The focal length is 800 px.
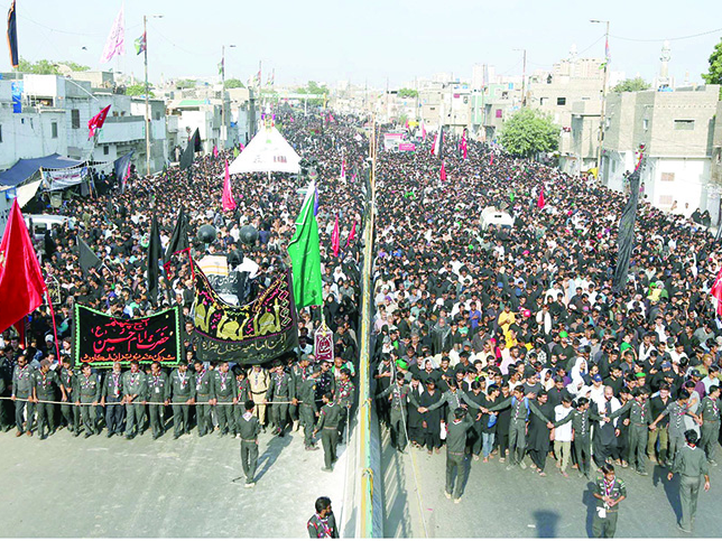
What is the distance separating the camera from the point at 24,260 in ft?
33.6

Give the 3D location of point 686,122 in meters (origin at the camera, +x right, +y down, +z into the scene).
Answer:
(14.67, -6.66, 36.02)

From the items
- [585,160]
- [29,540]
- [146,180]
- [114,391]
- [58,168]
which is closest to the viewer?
[29,540]

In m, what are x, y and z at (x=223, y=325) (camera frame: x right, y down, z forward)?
(-1.76, 0.70, 10.27)

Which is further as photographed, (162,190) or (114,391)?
(162,190)

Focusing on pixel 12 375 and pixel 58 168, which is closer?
pixel 12 375

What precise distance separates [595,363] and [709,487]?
2.63m

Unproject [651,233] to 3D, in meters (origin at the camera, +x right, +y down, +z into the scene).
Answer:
(8.34, -1.06, 22.93)

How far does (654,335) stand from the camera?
11.6m

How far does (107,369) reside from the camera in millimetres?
10369

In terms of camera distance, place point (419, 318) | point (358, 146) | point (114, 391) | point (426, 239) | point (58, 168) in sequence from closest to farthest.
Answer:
1. point (114, 391)
2. point (419, 318)
3. point (426, 239)
4. point (58, 168)
5. point (358, 146)

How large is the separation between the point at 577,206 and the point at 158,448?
21.3 m

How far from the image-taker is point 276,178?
1531 inches

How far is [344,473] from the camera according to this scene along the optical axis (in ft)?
30.5

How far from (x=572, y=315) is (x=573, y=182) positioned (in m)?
26.7

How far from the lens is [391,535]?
26.1 feet

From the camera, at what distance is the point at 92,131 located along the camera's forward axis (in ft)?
111

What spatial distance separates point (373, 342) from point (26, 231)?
581 centimetres

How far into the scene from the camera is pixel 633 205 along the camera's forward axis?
642 inches

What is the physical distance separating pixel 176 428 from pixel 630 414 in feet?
18.4

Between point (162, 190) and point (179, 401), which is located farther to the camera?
point (162, 190)

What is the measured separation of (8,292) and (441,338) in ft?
20.8

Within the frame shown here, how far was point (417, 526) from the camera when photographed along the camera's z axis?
8209mm
